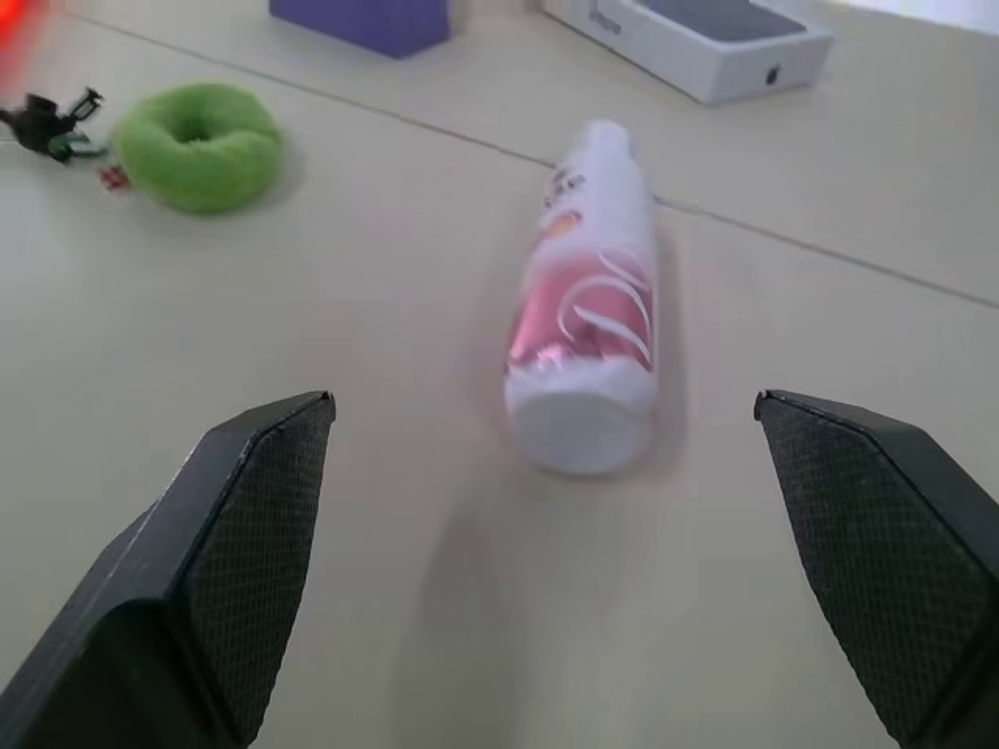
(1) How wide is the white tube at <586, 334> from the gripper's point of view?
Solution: I'd estimate 3.6 cm.
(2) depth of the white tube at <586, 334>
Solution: I'd estimate 14.2 cm.
